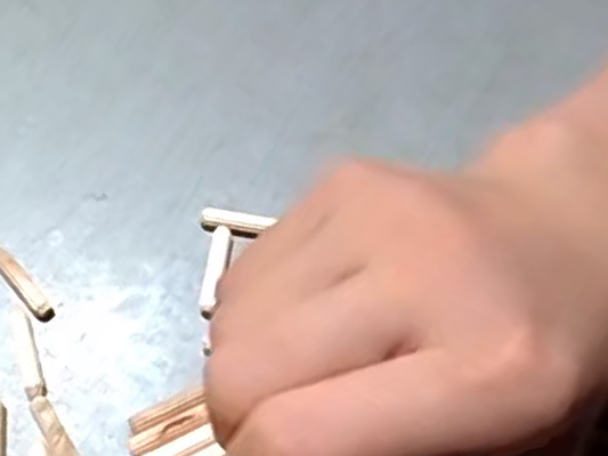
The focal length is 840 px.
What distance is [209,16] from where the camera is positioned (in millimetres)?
316

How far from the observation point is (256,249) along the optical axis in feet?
0.701

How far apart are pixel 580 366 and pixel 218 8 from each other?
7.84 inches

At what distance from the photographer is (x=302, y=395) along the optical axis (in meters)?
0.172

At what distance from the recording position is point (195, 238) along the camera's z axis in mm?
277

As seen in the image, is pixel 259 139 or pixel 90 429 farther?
pixel 259 139

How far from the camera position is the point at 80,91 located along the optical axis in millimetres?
295

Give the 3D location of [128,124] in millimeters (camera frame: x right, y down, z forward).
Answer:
(-63, -37, 293)

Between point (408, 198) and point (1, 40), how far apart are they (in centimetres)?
18.4

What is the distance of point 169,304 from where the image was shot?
0.874ft

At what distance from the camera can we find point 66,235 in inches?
10.68

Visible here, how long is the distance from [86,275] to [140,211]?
2.9 cm

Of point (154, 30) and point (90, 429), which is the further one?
point (154, 30)

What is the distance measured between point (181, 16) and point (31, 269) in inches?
4.51

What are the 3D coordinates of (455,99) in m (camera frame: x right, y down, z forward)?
(0.055, -0.048, 0.317)

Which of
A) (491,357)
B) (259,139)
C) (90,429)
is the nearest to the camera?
(491,357)

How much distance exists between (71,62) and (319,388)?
0.596 feet

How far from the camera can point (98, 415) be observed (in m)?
0.248

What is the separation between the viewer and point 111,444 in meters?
0.245

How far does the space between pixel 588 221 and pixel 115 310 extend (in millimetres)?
140

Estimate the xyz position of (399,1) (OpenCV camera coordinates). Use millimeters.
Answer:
(37, -89, 332)

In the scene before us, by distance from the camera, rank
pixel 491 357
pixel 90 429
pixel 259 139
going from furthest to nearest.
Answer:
1. pixel 259 139
2. pixel 90 429
3. pixel 491 357

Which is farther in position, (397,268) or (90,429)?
(90,429)
